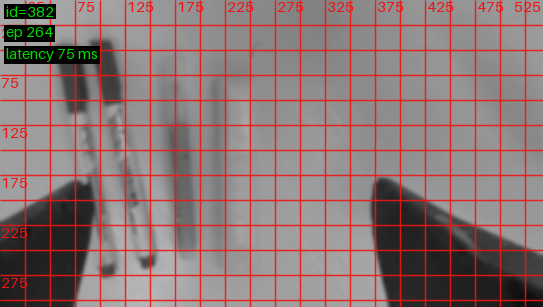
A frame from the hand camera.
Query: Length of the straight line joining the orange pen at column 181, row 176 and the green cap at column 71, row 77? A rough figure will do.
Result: It's about 87 mm.
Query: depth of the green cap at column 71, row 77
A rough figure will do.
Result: Somewhere near 282 mm.
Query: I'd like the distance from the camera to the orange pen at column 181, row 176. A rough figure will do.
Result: It's about 293 mm away.
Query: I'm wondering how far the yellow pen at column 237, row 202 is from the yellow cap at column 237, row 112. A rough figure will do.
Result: Straight line: 55 mm.
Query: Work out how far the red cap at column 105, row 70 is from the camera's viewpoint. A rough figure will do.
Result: Somewhere near 282 mm.
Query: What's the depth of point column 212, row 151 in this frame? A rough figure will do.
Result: It's about 302 mm away.
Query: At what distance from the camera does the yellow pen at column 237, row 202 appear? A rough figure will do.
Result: Estimated at 305 mm.
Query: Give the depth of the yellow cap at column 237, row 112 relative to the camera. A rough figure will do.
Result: The depth is 295 mm.
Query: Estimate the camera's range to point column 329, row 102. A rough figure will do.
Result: About 308 mm.
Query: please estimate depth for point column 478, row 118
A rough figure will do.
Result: About 319 mm from the camera.
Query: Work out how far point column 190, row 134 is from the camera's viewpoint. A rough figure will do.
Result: Depth: 299 mm.
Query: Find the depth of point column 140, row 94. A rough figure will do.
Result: The depth is 295 mm.
